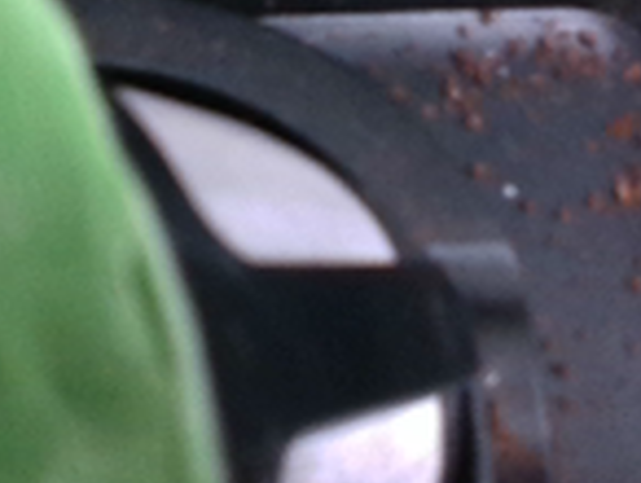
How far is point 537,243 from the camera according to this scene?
0.091 metres

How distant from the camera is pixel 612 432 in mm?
87

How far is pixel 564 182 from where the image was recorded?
9.2 cm

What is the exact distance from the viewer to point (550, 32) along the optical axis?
0.096 metres

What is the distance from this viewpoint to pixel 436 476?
2.89 inches

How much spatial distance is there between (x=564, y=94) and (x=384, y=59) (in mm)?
13

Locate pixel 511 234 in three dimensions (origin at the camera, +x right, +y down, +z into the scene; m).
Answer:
(0.013, 0.000, 0.091)

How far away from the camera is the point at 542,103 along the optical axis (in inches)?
3.71

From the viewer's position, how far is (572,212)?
3.61 inches

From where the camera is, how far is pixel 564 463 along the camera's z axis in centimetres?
8.6

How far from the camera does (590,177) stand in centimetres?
9.3

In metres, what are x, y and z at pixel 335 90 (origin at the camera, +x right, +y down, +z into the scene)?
(0.001, -0.009, 0.084)

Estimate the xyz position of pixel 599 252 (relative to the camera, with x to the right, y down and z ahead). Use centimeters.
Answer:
(1.9, 0.1, 9.1)
